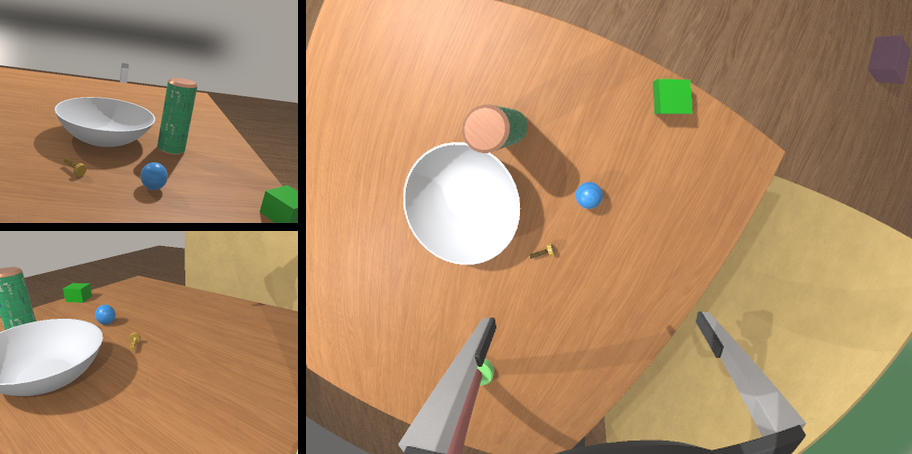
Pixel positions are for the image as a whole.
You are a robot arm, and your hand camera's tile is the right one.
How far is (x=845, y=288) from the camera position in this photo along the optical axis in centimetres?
45.5

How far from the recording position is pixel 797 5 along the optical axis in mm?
1131

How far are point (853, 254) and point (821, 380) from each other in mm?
253

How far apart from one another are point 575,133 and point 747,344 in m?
0.615

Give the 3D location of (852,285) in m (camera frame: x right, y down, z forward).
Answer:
(0.479, 0.101, 0.441)

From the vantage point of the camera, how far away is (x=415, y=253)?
45.1 centimetres

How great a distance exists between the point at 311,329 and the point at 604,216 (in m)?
0.847

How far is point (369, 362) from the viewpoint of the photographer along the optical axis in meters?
0.529

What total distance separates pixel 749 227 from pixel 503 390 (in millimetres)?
798

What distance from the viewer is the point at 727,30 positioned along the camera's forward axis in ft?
3.863

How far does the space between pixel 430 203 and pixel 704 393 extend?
774 millimetres

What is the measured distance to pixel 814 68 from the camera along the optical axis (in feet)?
4.144

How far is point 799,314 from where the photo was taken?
53.8cm

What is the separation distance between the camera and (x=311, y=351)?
50.5cm

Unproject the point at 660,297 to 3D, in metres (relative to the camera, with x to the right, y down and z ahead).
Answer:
(0.096, 0.127, 0.533)

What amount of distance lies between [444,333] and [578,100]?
50.9cm

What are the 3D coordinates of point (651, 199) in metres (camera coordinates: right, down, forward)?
(0.067, -0.043, 0.468)

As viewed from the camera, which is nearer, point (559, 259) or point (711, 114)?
point (711, 114)

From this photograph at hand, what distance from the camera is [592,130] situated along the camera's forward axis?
42.1 cm
